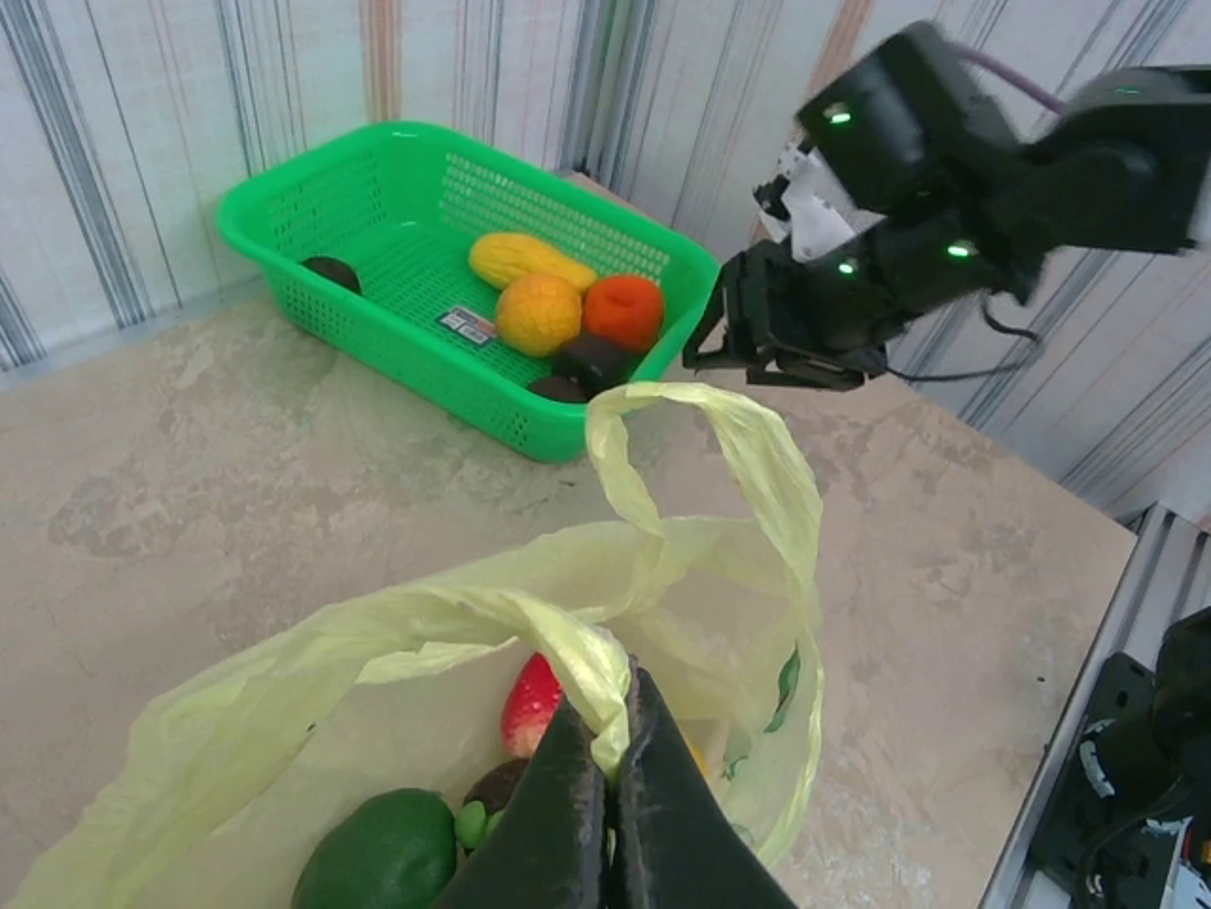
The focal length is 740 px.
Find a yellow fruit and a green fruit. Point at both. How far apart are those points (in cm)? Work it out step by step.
Yellow fruit: at (502, 256), depth ≈ 67.9 cm
Green fruit: at (388, 856), depth ≈ 33.8 cm
Difference in the image plane ≈ 36.6 cm
Depth difference = 67.9 − 33.8 = 34.1 cm
Total distance = √(difference in the image plane² + depth difference²) = √(36.6² + 34.1²) = 50.0 cm
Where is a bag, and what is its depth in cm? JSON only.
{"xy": [371, 699], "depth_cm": 43.8}
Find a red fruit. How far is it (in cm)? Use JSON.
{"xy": [536, 692], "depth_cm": 41.5}
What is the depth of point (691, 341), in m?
0.477
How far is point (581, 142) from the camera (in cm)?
92.3
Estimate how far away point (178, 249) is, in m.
0.621
